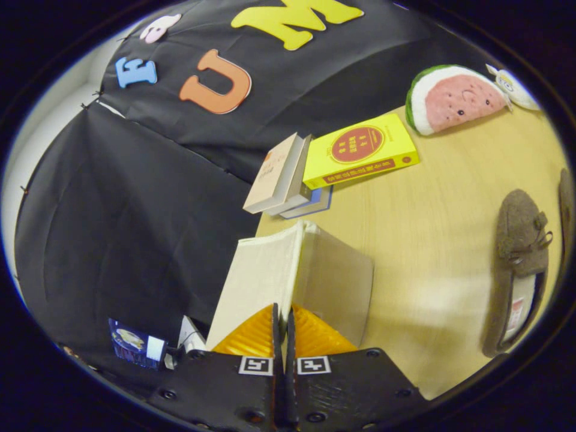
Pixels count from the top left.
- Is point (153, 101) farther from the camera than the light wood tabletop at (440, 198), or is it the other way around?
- Point (153, 101)
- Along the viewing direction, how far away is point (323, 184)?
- 0.44 m
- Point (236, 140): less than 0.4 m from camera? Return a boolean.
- False
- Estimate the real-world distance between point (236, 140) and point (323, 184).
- 0.60 m
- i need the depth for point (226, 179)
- 1.01 m
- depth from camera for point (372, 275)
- 0.27 m
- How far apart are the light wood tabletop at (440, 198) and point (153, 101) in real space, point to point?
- 1.24 m
